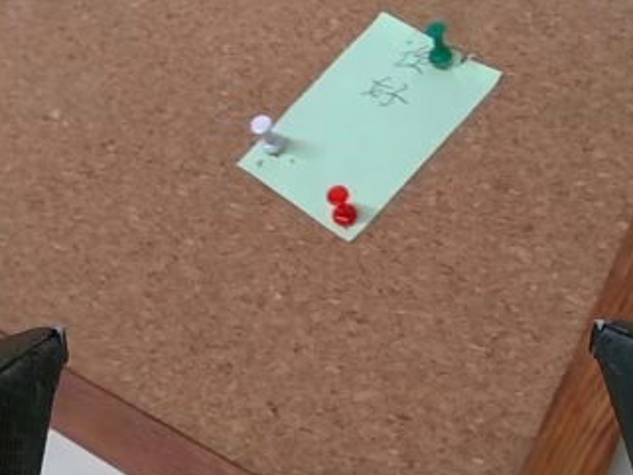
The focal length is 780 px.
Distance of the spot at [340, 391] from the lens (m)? 0.215 m
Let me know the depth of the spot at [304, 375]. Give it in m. 0.219 m
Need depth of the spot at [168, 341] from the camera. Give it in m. 0.231 m
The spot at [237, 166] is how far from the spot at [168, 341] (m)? 0.063 m
